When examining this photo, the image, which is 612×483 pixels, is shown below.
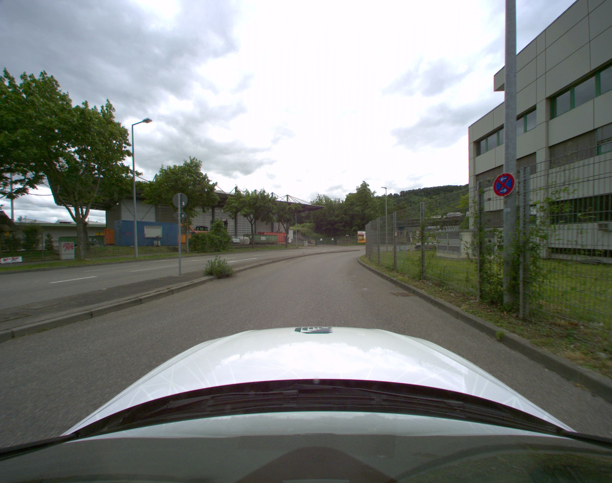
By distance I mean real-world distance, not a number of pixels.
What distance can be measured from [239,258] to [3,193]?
17.0m

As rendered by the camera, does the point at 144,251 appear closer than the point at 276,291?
No

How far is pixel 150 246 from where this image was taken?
91.1ft

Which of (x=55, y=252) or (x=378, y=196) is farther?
(x=378, y=196)

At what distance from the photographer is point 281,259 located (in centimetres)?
1675

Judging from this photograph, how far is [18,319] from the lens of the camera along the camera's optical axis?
4179 millimetres

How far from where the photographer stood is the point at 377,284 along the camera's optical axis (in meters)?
7.86

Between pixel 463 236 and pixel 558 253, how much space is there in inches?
717

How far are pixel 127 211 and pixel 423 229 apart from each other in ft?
146

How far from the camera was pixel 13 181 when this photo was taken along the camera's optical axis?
16.3 m

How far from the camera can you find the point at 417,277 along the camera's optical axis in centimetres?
738

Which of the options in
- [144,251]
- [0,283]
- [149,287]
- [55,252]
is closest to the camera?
[149,287]

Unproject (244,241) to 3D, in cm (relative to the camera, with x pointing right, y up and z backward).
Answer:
(-1142, -16, -3972)

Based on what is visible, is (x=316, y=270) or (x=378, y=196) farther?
(x=378, y=196)

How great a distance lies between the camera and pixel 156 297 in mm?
6077

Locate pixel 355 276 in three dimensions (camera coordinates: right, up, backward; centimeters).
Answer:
(186, -150, -945)

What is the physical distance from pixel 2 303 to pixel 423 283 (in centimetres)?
1116

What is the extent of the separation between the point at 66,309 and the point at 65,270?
12987mm

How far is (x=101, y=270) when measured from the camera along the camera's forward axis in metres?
12.5

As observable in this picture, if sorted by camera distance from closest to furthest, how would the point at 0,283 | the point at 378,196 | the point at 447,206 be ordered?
1. the point at 447,206
2. the point at 0,283
3. the point at 378,196

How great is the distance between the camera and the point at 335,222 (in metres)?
68.7

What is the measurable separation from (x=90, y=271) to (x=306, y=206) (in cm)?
4672

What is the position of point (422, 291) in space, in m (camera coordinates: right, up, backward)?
(2.97, -1.34, -6.08)
